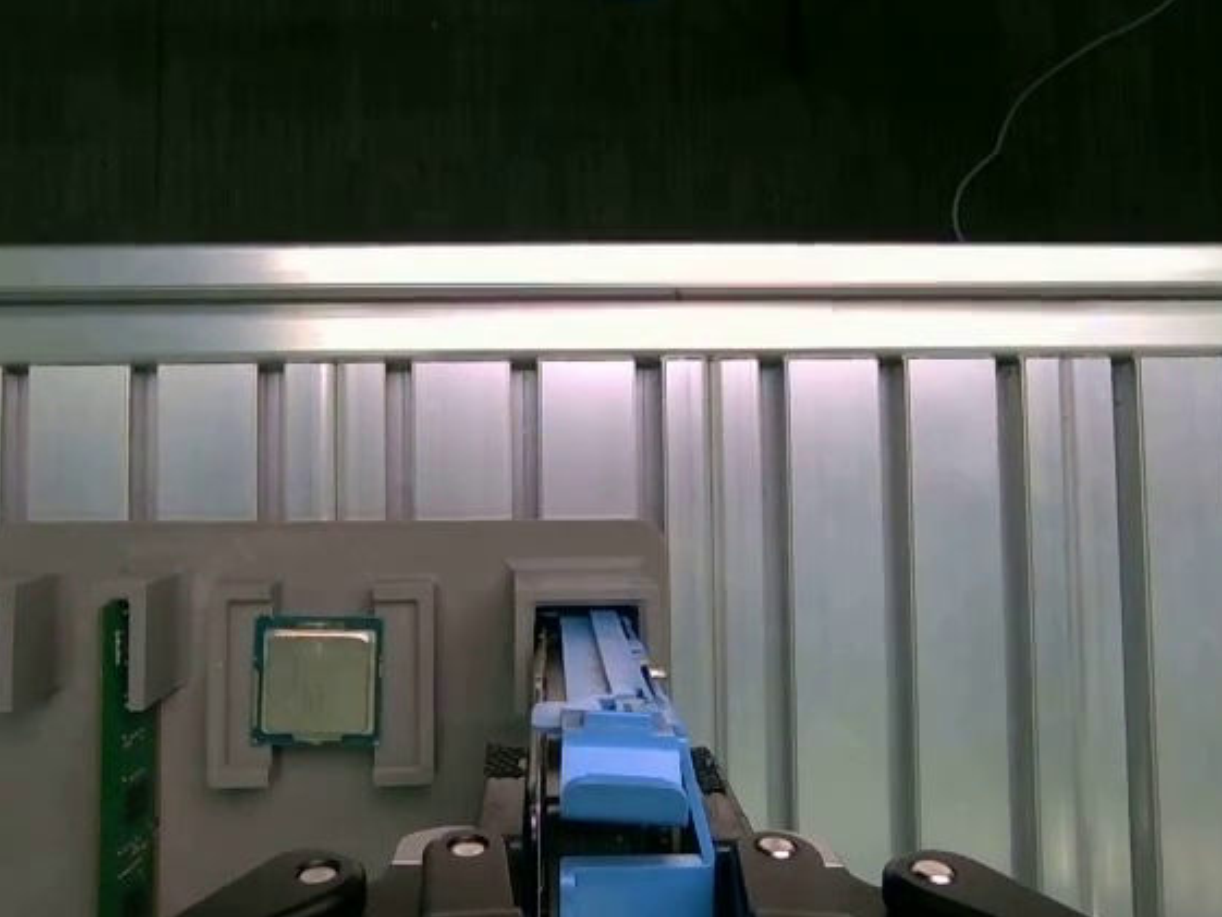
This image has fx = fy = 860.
> How wide does the hand have to open to take the processor chip seen at [316, 678]? Answer in a sentence.
The breadth of the processor chip seen at [316, 678] is about 36mm.
> distance camera the green memory stick seen at [116, 772]
Answer in a sentence.
In camera coordinates, the green memory stick seen at [116, 772] has a depth of 235mm.
> closest to cam between the disk seen at [615, 780] and the processor chip seen at [316, 678]? Answer in a sentence.
The disk seen at [615, 780] and the processor chip seen at [316, 678] differ in depth, and the closer of them is the disk.
